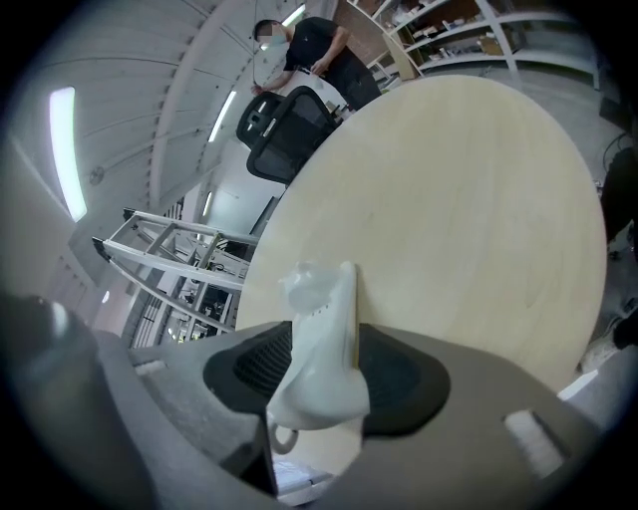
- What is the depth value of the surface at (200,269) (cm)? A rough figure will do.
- Relative to the camera, the surface at (200,269) sits at a depth of 63 cm.
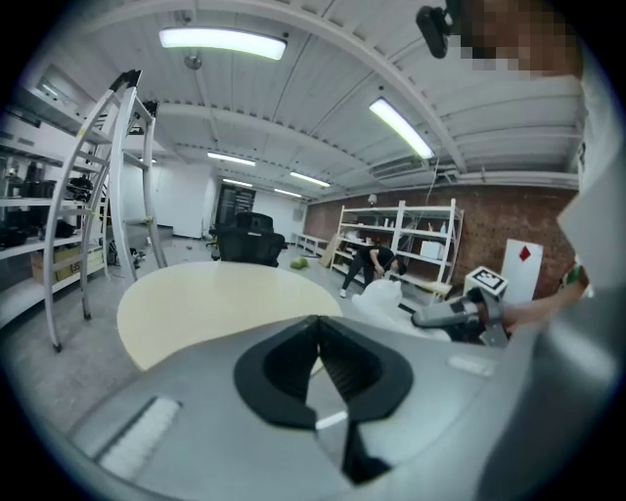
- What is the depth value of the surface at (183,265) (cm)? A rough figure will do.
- Relative to the camera, the surface at (183,265) sits at a depth of 67 cm.
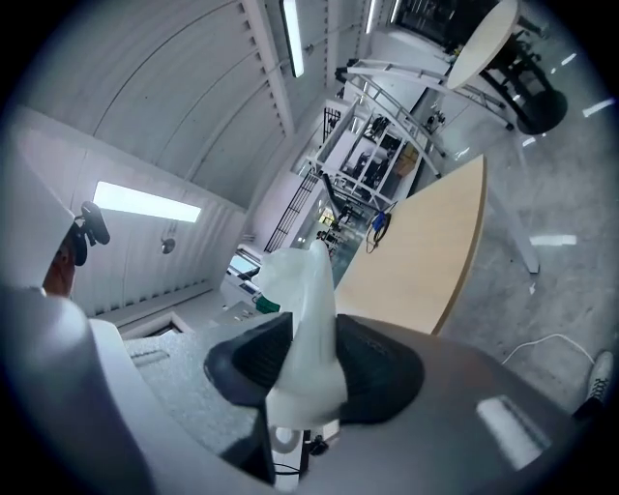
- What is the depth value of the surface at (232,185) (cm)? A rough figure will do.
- Relative to the camera, the surface at (232,185) sits at a depth of 205 cm.
